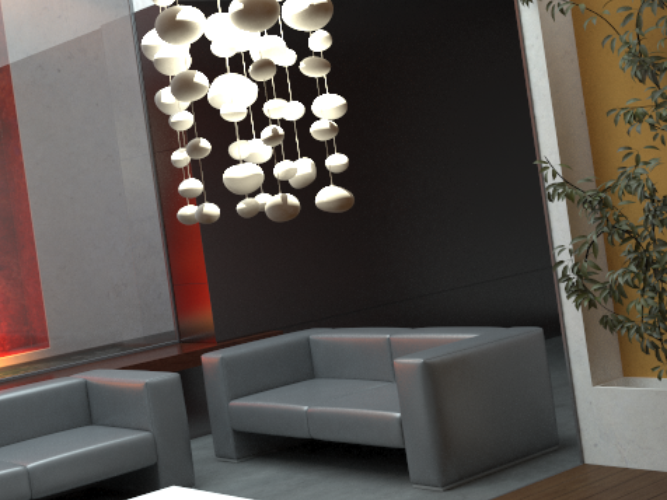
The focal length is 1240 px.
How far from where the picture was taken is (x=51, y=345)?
8.34m

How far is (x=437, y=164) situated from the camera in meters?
10.1

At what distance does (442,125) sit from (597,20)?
4.03m

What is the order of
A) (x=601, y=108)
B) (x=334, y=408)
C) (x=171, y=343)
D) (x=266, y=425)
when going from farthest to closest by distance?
(x=171, y=343) → (x=266, y=425) → (x=334, y=408) → (x=601, y=108)

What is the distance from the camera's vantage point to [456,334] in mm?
6909

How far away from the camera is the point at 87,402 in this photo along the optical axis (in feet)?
23.9

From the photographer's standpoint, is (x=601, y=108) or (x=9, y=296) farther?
(x=9, y=296)

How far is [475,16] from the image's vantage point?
1050 cm

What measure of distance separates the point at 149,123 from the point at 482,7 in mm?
3296

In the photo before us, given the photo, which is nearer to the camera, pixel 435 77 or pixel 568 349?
pixel 568 349

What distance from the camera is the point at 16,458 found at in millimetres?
6497

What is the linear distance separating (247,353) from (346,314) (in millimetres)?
1941

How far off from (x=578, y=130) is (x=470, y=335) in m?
1.30

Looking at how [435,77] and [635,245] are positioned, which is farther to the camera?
[435,77]

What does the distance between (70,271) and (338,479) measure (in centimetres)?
274

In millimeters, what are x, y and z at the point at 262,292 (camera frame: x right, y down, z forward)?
(-507, 299, 8903)

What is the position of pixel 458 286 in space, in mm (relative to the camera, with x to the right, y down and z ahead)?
(1019, 294, 10179)

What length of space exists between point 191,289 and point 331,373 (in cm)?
151

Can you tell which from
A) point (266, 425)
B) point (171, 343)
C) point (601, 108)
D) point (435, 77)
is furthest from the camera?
point (435, 77)

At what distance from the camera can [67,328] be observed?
27.6 ft

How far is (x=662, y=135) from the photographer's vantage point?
5.58 metres

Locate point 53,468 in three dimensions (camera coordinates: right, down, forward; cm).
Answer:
(-143, 112, 638)

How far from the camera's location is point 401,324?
32.0 feet
